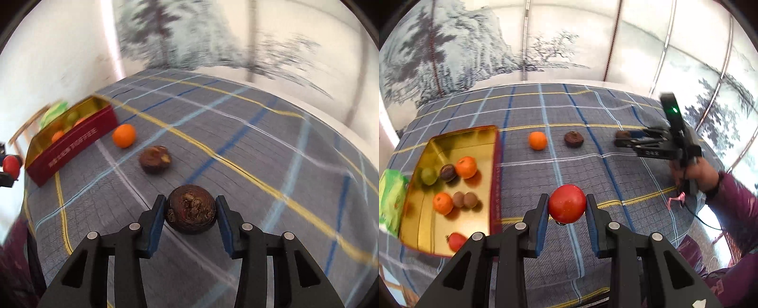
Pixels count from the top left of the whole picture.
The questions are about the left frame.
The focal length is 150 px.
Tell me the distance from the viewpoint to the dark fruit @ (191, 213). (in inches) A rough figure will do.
4 inches
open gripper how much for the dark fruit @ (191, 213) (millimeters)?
38 millimeters
